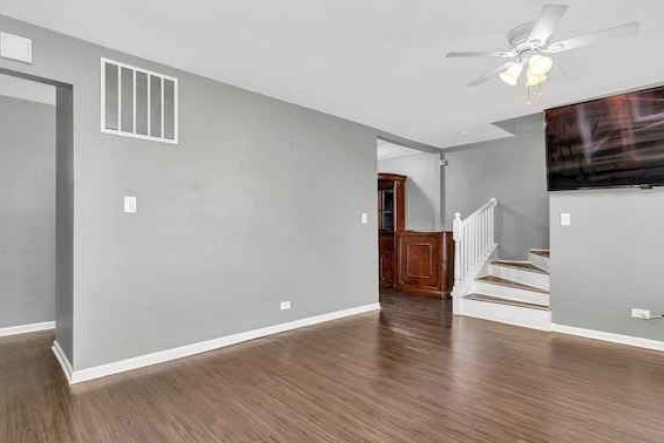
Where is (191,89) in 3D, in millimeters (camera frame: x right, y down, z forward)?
(-1320, -1237, 3271)

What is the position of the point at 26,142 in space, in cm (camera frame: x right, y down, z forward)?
(-350, -90, 393)

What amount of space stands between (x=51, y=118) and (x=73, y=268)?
256 centimetres

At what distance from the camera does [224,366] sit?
116 inches

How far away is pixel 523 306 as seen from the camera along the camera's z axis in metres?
4.26

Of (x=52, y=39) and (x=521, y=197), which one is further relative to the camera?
(x=521, y=197)

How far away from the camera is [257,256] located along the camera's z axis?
3.74 metres

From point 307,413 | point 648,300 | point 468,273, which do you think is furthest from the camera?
point 468,273

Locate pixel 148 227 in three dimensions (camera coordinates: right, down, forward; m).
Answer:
(-1.60, 0.06, 2.99)

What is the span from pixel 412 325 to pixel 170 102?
3.56m

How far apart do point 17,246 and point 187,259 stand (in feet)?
7.51

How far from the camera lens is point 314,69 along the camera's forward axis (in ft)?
10.5

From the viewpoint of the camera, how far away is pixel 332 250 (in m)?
4.51

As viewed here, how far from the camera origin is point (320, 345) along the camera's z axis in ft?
11.5

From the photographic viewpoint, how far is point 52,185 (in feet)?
13.5

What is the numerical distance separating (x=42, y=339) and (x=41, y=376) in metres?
1.21

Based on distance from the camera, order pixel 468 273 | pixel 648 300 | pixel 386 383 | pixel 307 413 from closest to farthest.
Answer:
pixel 307 413
pixel 386 383
pixel 648 300
pixel 468 273

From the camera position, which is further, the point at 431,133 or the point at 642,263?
the point at 431,133

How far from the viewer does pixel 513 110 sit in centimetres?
440

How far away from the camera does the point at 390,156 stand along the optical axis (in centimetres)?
719

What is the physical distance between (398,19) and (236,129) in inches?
74.8

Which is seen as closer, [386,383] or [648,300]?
[386,383]

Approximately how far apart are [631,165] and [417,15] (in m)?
2.87
